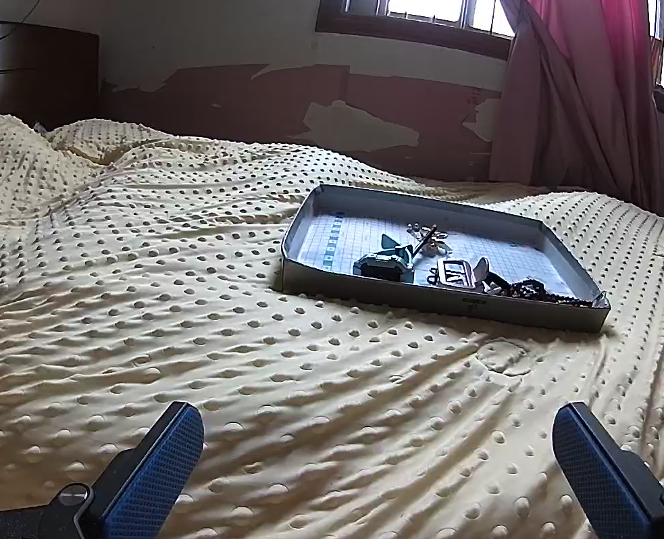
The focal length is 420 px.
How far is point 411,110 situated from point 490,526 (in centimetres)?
127.1

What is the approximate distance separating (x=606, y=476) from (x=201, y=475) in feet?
0.61

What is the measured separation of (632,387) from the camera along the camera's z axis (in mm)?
264

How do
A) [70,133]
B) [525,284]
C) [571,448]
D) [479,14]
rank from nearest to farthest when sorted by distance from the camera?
[571,448]
[525,284]
[70,133]
[479,14]

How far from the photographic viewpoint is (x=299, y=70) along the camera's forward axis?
4.145ft

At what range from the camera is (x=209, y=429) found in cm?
20.6

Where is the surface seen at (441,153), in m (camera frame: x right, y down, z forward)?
(0.349, -0.380, 1.281)

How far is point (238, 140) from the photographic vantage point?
53.92 inches

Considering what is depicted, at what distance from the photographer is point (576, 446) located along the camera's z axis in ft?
0.28

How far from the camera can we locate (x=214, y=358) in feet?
0.86

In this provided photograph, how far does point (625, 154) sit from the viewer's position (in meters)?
1.04

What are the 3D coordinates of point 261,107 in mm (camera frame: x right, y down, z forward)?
(-248, -547, 1322)

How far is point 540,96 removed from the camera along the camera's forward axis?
1113 mm

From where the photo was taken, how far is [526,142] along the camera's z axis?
1.15 m

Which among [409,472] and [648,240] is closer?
[409,472]

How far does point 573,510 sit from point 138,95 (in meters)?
1.67

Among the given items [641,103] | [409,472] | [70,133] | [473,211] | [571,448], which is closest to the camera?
[571,448]

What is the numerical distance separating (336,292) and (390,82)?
3.532 ft

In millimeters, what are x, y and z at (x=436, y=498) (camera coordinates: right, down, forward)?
(53, 121, 190)

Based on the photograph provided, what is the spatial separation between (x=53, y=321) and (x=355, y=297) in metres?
0.26

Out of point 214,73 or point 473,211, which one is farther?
point 214,73

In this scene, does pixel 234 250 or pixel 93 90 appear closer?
pixel 234 250

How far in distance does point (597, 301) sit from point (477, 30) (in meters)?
1.15
